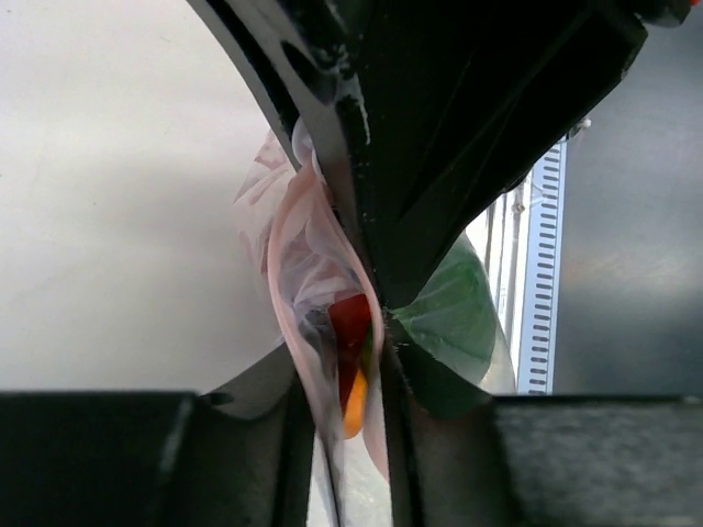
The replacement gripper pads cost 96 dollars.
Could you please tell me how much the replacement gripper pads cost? 96 dollars
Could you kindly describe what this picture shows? A close-up from a gripper shows crumpled translucent plastic with red, orange and green colours in it, beneath a large black part and above a pale surface.
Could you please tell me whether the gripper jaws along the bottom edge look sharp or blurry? Rather blurry
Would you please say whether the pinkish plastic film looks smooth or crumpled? Crumpled and folded
